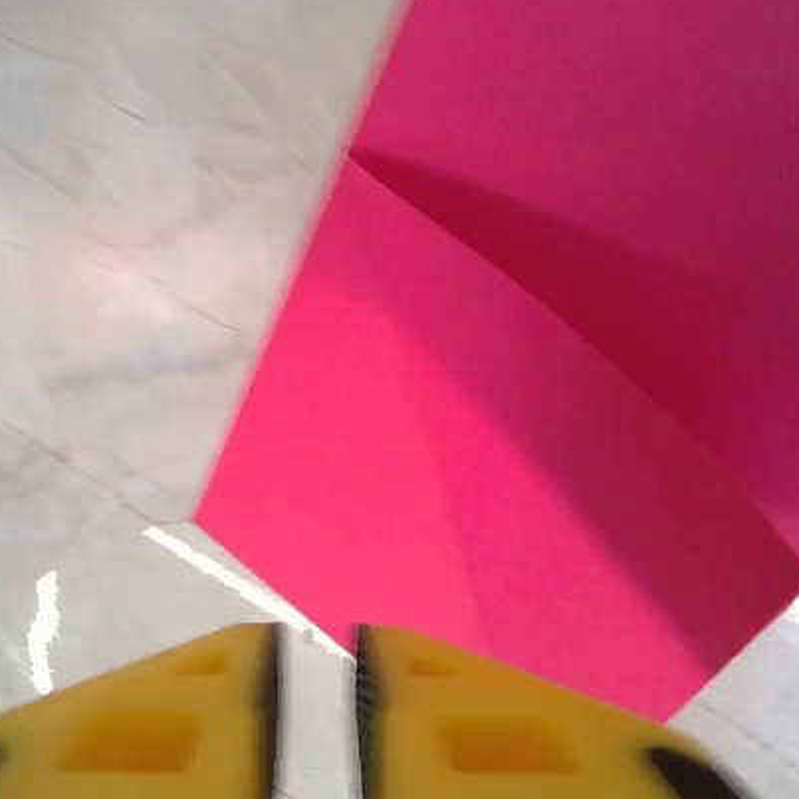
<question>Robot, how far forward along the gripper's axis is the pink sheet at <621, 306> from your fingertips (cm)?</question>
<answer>4.0 centimetres</answer>
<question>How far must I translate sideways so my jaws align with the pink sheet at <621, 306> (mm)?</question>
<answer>right 44 millimetres</answer>
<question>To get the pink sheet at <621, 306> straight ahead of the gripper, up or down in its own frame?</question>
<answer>up</answer>
